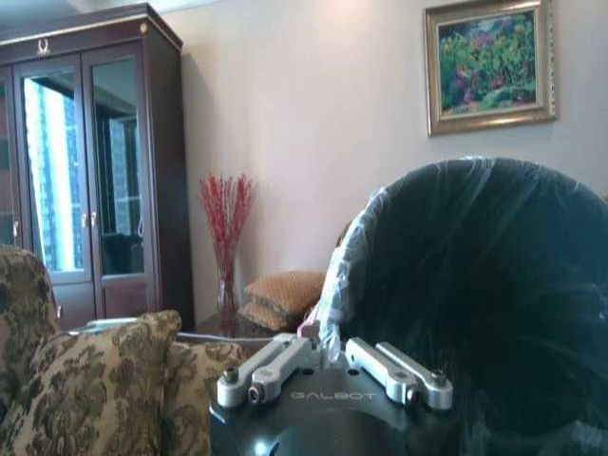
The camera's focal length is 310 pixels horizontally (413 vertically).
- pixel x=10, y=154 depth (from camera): 2.11 m
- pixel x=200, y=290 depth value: 2.38 m
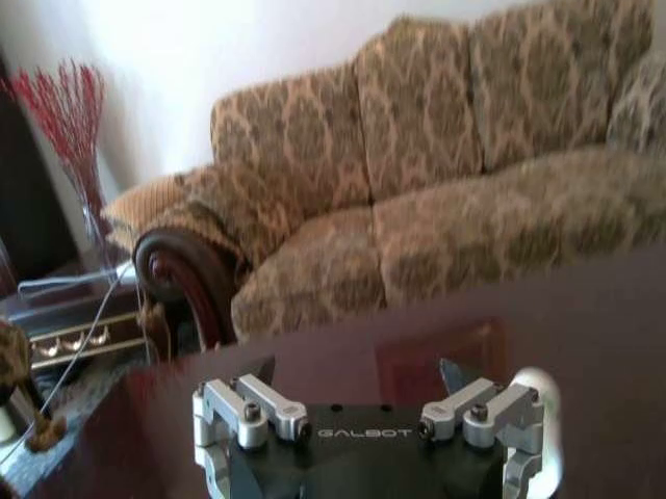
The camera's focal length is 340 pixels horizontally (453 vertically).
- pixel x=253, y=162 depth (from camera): 1.66 m
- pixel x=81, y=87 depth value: 1.87 m
